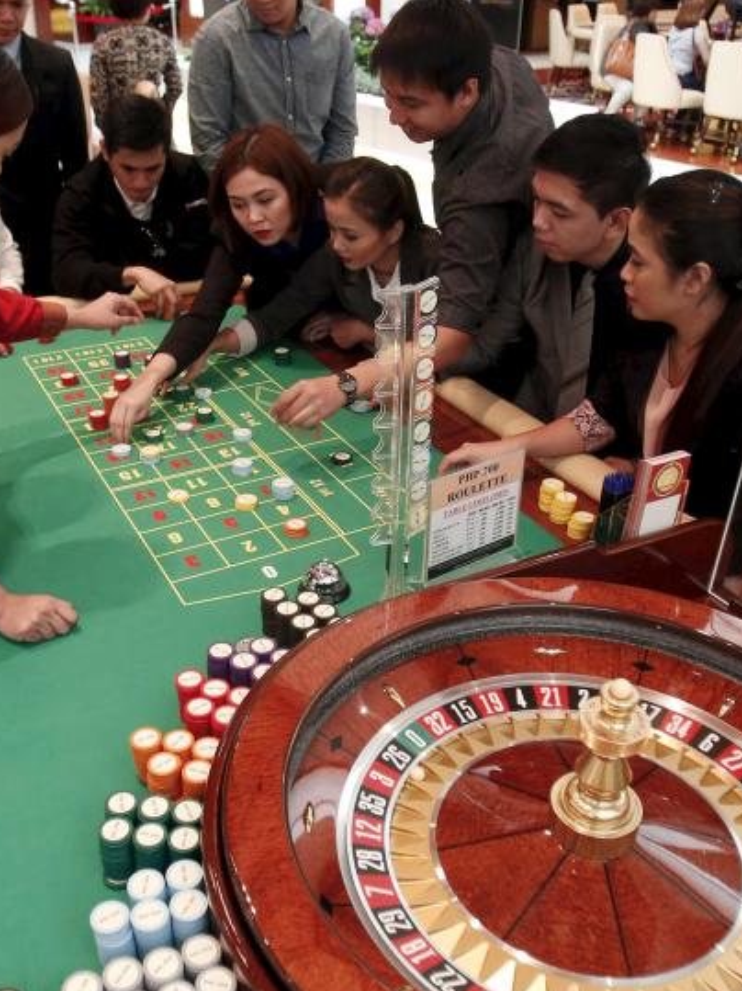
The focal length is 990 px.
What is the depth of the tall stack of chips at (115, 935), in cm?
93.4
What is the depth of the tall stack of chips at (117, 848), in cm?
103.1
